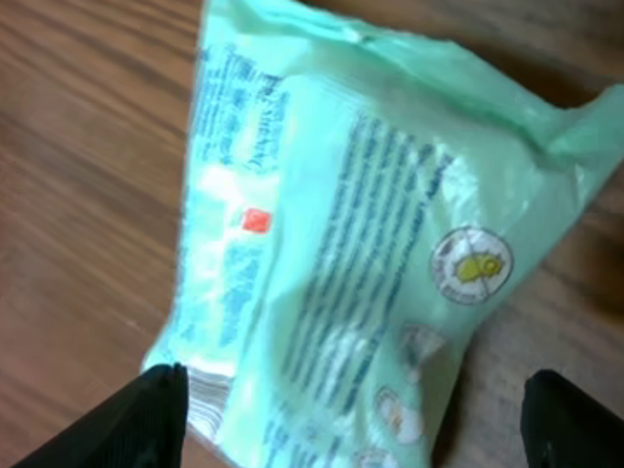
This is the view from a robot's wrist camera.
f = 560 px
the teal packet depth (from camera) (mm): 92
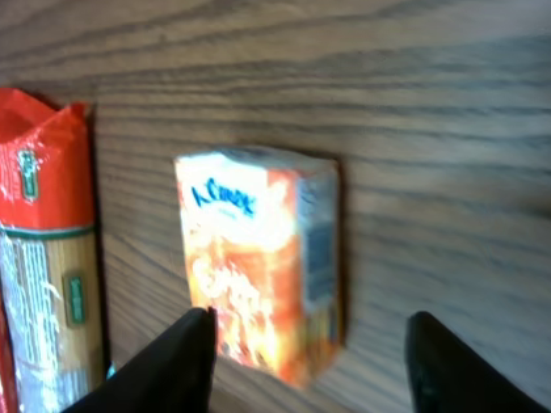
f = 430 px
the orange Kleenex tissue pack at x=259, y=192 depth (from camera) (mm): 128
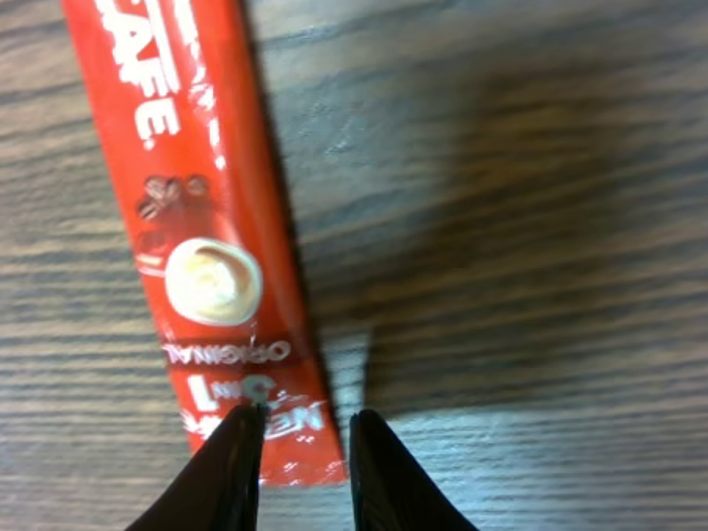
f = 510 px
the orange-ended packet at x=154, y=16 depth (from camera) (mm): 77
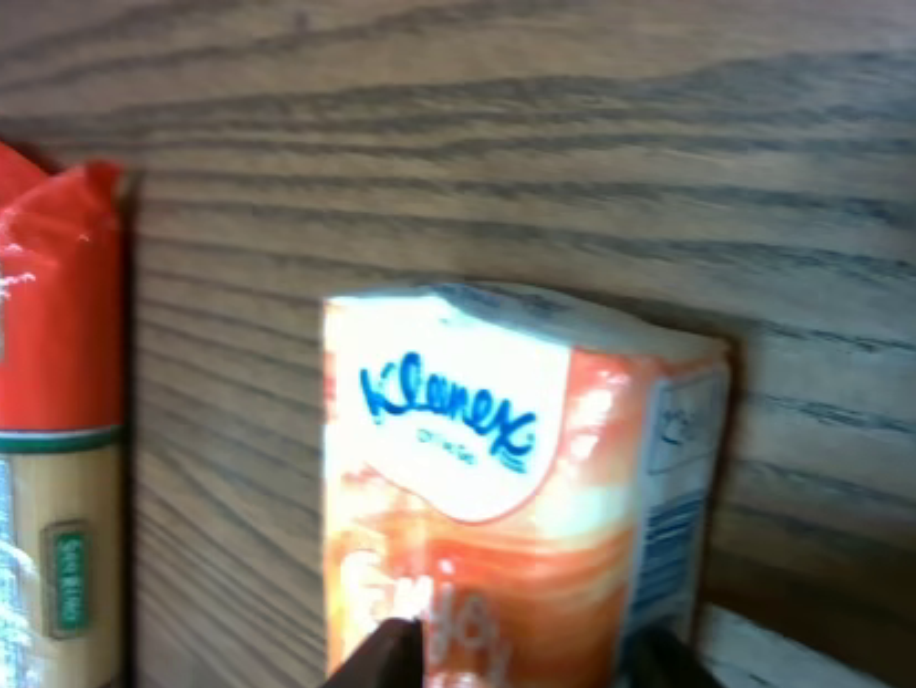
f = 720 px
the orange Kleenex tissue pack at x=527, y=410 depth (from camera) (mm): 81
